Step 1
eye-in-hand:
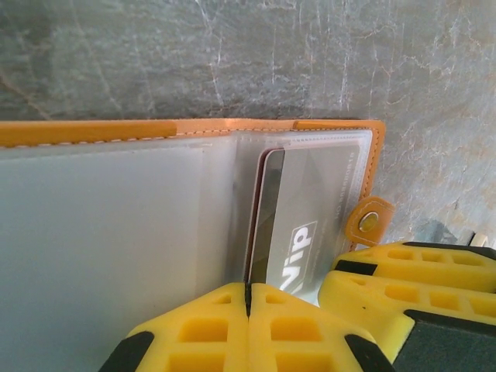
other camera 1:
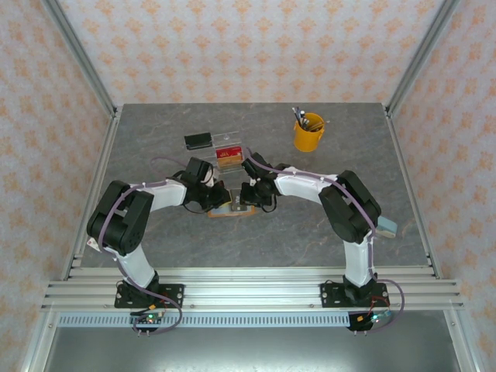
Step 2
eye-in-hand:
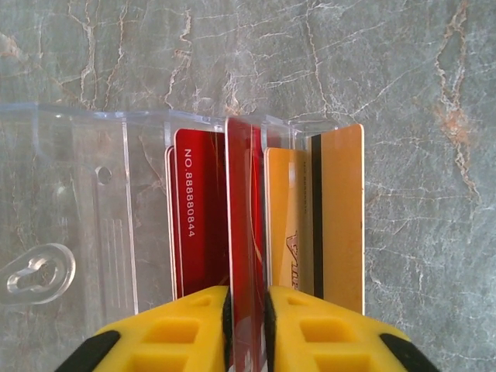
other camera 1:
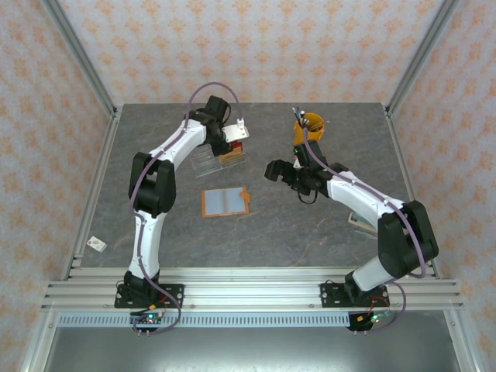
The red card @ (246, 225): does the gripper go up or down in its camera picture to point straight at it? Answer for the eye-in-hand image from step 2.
Up
